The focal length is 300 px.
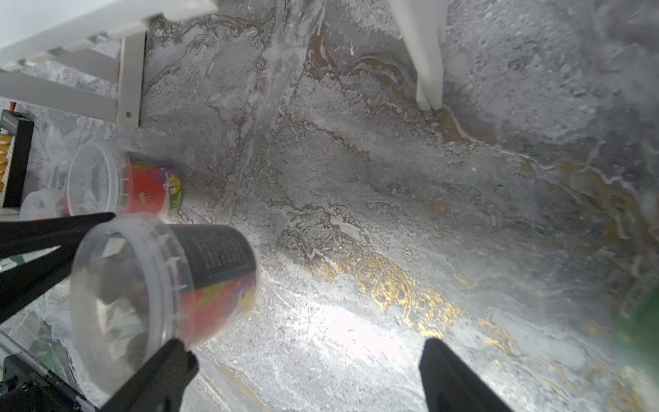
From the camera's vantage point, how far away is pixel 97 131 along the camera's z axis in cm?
32.6

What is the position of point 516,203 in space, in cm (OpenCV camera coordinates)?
(9.5, -0.2, 16.4)

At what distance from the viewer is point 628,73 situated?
145 millimetres

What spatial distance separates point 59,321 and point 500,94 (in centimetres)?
50.7

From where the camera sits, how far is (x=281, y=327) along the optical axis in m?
0.224

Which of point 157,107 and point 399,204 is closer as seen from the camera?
point 399,204

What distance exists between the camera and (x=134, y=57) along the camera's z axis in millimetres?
282

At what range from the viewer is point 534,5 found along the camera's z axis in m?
0.158

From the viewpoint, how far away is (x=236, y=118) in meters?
0.240

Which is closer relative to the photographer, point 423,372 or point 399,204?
point 423,372

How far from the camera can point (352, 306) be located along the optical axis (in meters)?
0.201

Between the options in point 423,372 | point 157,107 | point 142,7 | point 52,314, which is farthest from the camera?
point 52,314

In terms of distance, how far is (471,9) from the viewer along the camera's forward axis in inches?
6.64

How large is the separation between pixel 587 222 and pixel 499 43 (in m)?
0.094

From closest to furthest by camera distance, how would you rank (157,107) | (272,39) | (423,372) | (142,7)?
(142,7) → (423,372) → (272,39) → (157,107)

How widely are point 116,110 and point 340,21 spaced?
22.9 cm

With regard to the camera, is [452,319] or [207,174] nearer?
[452,319]

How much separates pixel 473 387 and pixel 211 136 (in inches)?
9.48

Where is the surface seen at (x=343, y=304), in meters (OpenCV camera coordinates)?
(0.008, 0.059, 0.204)

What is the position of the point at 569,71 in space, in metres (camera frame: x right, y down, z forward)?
(0.116, -0.061, 0.153)

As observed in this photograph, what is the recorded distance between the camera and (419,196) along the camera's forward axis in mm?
183

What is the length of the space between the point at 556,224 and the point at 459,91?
7.9cm

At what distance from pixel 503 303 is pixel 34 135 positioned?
572 millimetres
